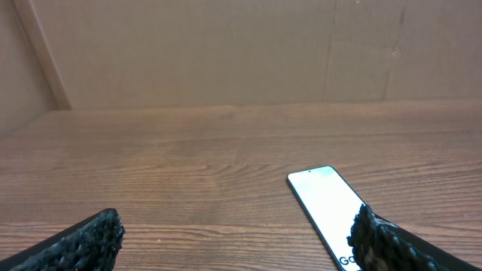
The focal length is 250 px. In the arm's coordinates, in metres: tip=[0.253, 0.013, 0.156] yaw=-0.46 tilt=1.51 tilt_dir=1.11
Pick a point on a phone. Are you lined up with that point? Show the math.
Phone: at (330, 202)
Spot straight below the gripper: below the picture
Offset right in the picture ≈ 0.108 m
Offset up in the picture ≈ 0.161 m
Picture right, in the arm's axes = (cos(yaw), sin(yaw)) = (cos(-0.46), sin(-0.46)) = (0.896, -0.444)
Picture up, in the arm's axes = (-sin(yaw), cos(yaw)) = (0.444, 0.896)
Move = offset right * picture right + offset up * picture up = 0.108 * (0.896, -0.444) + 0.161 * (0.444, 0.896) = (0.168, 0.096) m
Goal = tip + move = (0.253, 0.013) + (0.168, 0.096) = (0.421, 0.109) m
Length of the move = sqrt(0.168^2 + 0.096^2) = 0.193 m
Lined up (within 0.02 m)? 0.193 >= 0.02, so no
